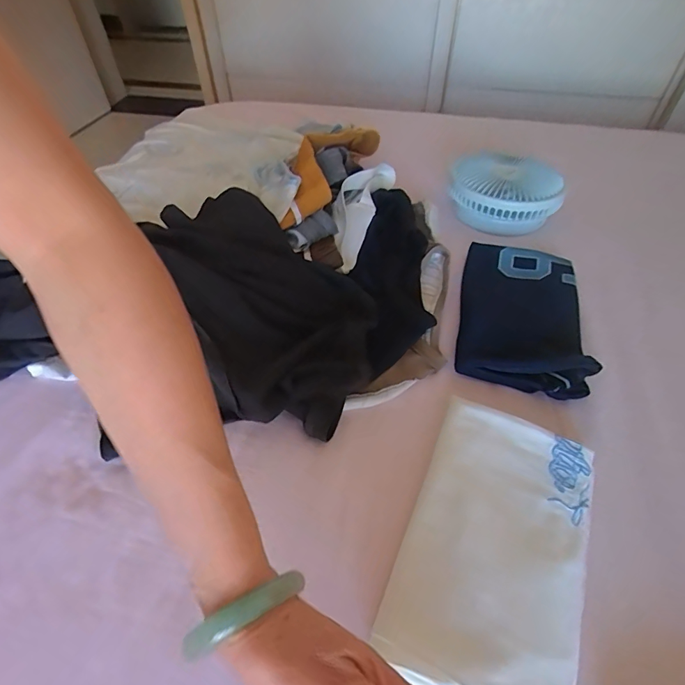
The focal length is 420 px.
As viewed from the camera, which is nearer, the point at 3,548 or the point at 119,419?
the point at 119,419

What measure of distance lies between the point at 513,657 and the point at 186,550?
0.790 feet

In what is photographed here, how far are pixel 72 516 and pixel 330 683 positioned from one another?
0.315 metres

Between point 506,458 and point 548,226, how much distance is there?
1.434ft

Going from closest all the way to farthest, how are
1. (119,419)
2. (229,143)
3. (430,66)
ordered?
1. (119,419)
2. (229,143)
3. (430,66)

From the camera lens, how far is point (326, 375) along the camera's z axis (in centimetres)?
43.1

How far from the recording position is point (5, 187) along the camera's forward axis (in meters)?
0.195

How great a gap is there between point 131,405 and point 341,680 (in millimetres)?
165

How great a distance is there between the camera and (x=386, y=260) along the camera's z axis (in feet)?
1.919

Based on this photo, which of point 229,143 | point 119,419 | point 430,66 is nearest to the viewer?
point 119,419

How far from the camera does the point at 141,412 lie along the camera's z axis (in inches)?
8.65

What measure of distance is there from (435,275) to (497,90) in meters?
1.195

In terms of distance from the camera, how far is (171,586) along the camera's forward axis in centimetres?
34.6

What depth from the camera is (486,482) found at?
0.392m

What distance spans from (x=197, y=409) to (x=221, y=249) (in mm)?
302

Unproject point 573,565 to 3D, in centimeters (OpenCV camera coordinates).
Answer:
(18.9, 18.3, 34.2)

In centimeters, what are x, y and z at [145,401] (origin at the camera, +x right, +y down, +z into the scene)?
(-10.3, 3.1, 22.0)

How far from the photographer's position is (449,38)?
3.869 feet

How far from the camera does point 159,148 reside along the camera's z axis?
796mm

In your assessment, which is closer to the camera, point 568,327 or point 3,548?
point 3,548

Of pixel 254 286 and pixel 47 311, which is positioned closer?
pixel 47 311

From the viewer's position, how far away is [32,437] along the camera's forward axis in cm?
44.5

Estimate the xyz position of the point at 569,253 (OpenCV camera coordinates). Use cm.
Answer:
(35.5, -13.9, 65.6)
